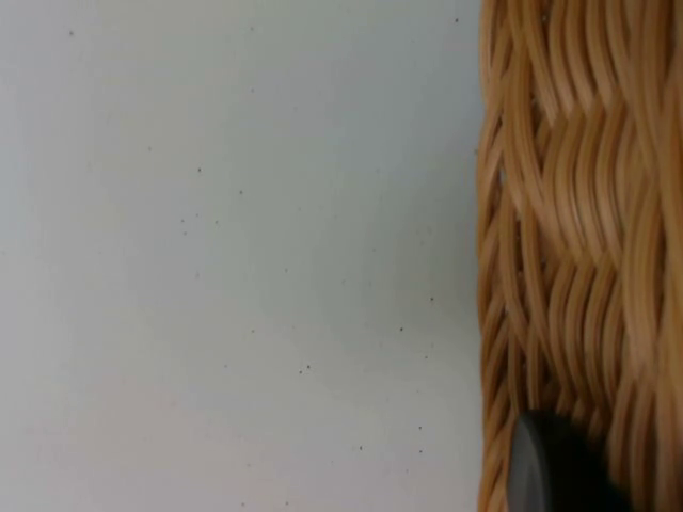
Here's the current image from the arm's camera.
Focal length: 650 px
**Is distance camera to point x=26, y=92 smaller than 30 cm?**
yes

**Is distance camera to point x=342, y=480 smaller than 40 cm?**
yes

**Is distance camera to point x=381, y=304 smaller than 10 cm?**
no

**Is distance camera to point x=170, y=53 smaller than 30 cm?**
yes

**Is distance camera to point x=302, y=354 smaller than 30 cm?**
yes

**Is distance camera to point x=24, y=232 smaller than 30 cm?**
yes

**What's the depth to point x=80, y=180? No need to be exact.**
The distance between the camera and point x=80, y=180 comes out to 16 cm.

